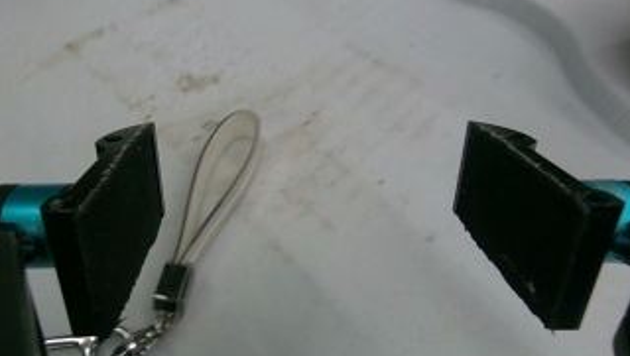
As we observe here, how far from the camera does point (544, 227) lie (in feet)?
0.286

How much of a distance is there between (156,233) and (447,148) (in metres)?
0.145

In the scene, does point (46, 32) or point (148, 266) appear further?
point (46, 32)

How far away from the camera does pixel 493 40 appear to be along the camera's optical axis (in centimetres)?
26.2

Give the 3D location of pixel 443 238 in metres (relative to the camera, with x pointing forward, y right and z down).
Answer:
(0.179, 0.052, 0.025)

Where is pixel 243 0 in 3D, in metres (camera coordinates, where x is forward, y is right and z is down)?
(0.260, -0.045, -0.110)

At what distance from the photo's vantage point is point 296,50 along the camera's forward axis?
0.780 feet

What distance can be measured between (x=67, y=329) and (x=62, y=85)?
0.125 metres

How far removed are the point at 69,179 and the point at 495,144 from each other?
162 mm

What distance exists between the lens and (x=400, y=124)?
213 millimetres

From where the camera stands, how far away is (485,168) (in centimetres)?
10.5

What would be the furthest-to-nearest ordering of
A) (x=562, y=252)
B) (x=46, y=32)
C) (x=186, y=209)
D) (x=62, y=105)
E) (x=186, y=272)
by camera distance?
(x=46, y=32), (x=62, y=105), (x=186, y=209), (x=186, y=272), (x=562, y=252)

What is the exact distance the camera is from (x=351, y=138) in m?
0.205

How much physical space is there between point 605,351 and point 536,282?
100mm

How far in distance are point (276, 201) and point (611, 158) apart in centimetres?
16.2

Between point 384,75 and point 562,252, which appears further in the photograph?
point 384,75

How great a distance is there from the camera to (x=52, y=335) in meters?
0.139

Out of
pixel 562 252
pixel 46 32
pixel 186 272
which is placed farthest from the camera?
pixel 46 32

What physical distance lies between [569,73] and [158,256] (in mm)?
236

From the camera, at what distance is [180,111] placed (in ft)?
0.663

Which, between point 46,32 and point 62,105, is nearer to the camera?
point 62,105

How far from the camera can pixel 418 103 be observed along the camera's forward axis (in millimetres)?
224

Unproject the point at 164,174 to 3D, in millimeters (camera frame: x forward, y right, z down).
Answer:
(180, -65, -2)
